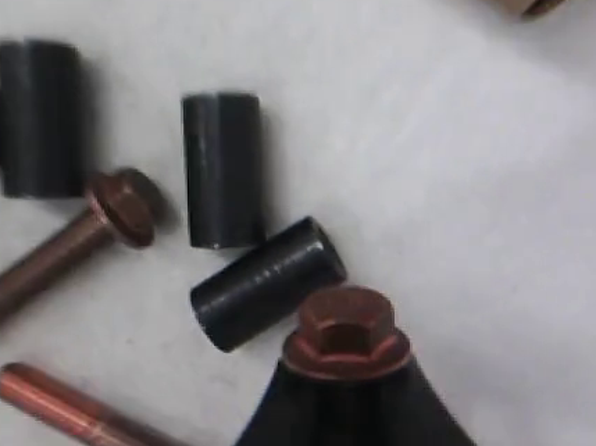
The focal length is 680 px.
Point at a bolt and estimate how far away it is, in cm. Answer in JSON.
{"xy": [348, 338], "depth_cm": 9.6}
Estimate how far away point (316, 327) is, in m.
0.10
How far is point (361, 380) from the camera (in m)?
0.09
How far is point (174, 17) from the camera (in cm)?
15.1
